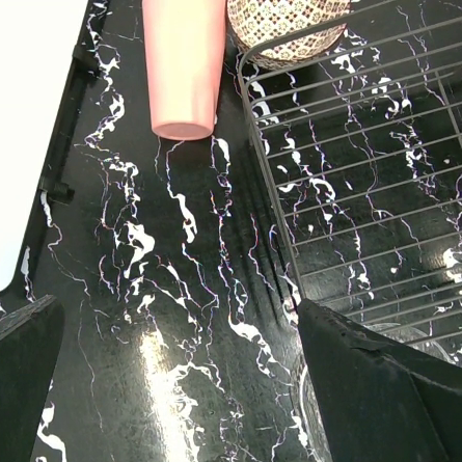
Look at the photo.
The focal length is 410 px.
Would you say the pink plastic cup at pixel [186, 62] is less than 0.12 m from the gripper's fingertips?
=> nope
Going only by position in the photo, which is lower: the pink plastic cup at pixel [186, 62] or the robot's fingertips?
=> the robot's fingertips
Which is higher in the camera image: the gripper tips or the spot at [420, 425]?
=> the gripper tips
